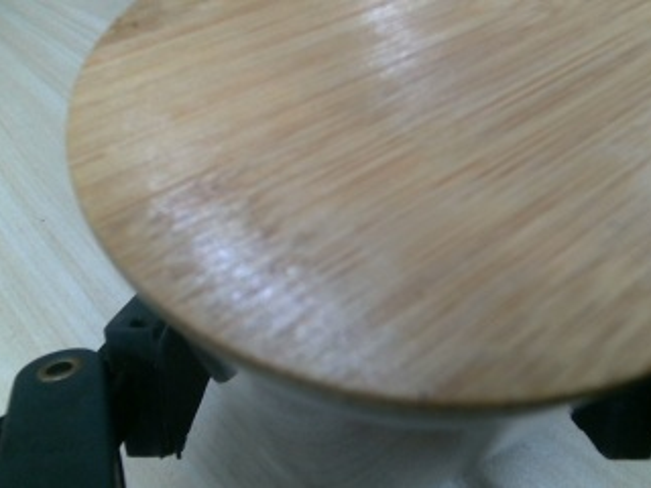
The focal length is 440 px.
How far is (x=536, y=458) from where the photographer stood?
0.337 feet

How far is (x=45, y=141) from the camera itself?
0.549 ft

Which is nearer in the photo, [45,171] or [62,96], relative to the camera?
[45,171]

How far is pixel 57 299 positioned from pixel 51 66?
0.408 ft

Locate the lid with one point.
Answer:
[428, 184]

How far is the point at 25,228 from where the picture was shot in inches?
5.63

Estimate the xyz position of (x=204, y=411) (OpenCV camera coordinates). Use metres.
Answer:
(-0.027, 0.037, 0.098)

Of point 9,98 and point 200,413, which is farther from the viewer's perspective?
point 9,98

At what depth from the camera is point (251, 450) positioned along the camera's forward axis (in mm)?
94

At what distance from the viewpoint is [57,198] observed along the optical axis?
0.493 feet

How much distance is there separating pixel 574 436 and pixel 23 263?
0.527 feet

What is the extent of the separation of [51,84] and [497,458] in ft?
0.70

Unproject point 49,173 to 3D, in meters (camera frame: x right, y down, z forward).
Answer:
(-0.098, -0.025, 0.157)

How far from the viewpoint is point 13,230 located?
0.14m

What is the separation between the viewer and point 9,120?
0.17m

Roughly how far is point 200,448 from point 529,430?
7.9cm

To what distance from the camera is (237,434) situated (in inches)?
3.75
